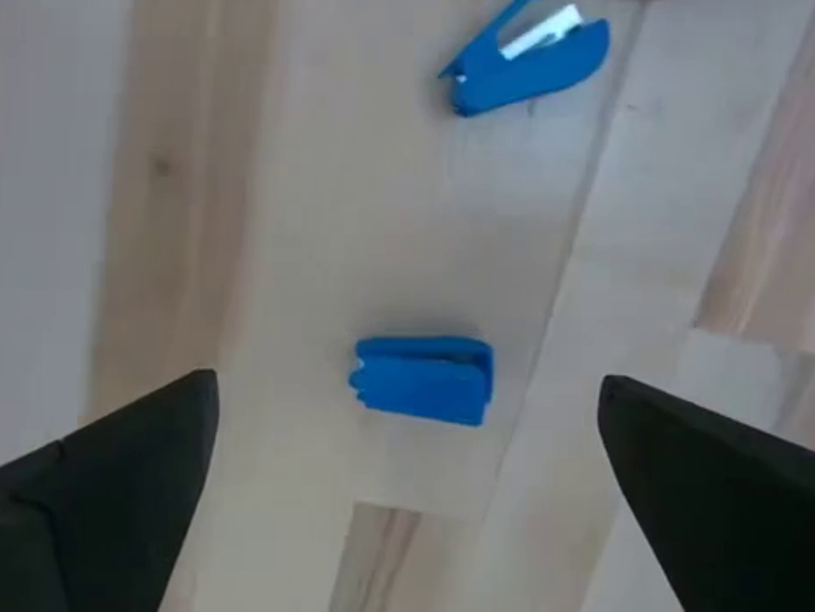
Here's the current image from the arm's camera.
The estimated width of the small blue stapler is 0.024 m.
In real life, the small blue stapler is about 0.039 m long.
